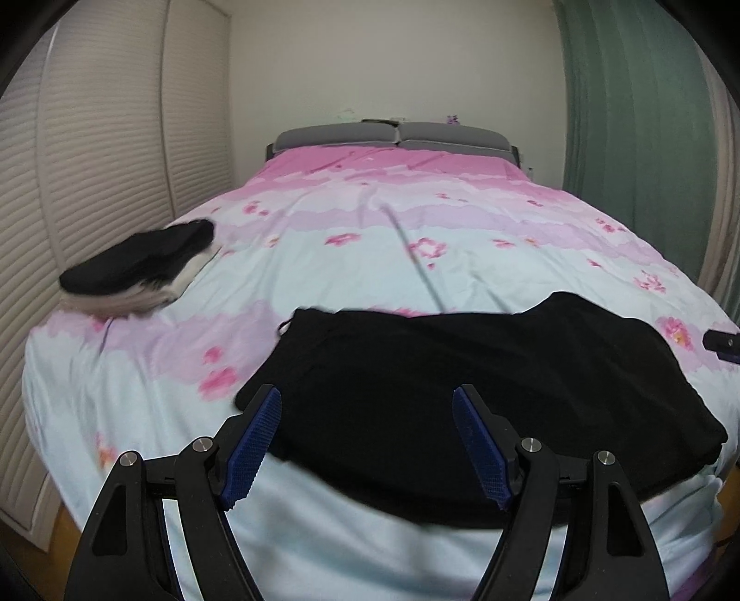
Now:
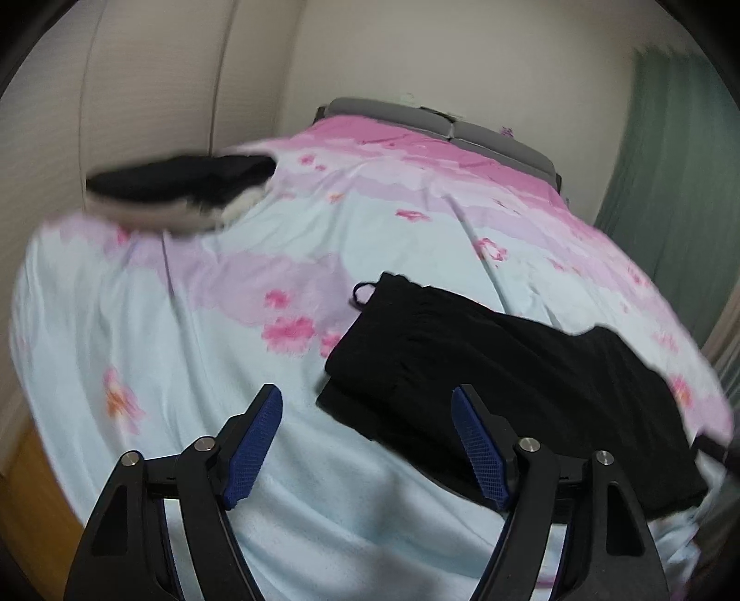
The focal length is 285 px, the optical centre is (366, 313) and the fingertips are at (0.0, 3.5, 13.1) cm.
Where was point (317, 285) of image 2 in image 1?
[242, 335]
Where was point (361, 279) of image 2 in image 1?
[284, 318]
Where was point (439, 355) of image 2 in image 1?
[339, 378]
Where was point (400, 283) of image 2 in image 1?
[311, 315]
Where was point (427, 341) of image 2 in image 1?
[327, 367]
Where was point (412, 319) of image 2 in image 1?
[316, 348]
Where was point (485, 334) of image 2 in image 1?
[399, 344]
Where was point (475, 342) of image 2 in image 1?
[381, 356]
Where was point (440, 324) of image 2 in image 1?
[343, 347]
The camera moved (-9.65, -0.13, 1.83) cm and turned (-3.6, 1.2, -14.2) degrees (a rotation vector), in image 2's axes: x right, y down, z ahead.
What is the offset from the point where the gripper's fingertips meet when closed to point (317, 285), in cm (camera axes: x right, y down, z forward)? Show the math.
In image 1: (242, 335)
Lens distortion: too large to triangulate
Estimated depth ≈ 29.5 cm
Right of the camera ≈ -5.2 cm
Down from the camera ≈ -3.0 cm
From the fingertips = (right, down, depth) - fingertips = (-5.2, -3.0, 29.5) - (0.0, 3.5, 13.1) = (-5.2, -6.5, 16.4) cm
If I closed now, would that point be between the fingertips? no
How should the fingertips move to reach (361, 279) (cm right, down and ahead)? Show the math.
In image 1: (284, 318)
Lens distortion: small
With the camera's turn undone = (284, 318) rotated by (3.6, -1.2, 14.2) degrees = (281, 279)
Disparity in x = 281 - 361 = -80 px
Pixels from centre = 281 - 366 = -85 px
Depth = (focal length · move right - pixels from centre · move ahead) / disparity = (285 · (-9.65) - (-85) · 1.83) / (-80) = (-2750.25 - (-155.55)) / (-80) = -2594.7 / (-80) = 32.4 cm
Right of the camera = (x - centre x) · depth / focal length = (361 - 366) · 32.4 / 285 = -0.6 cm
Down from the camera = (y - centre y) · depth / focal length = (279 - 313) · 32.4 / 285 = -3.9 cm
From the fingertips = (right, down, depth) - fingertips = (-0.6, -3.9, 32.4) - (0.0, 3.5, 13.1) = (-0.6, -7.4, 19.3) cm
If I closed now, would that point be between the fingertips? no
